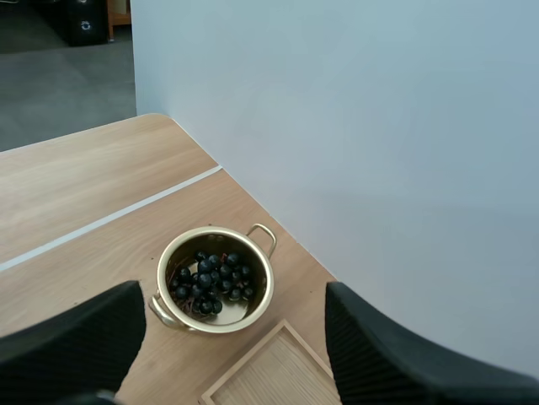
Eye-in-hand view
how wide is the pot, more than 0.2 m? no
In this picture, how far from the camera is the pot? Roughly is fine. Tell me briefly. It's 0.47 m away.
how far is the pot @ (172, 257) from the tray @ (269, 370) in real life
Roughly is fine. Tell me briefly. The distance is about 0.21 m.
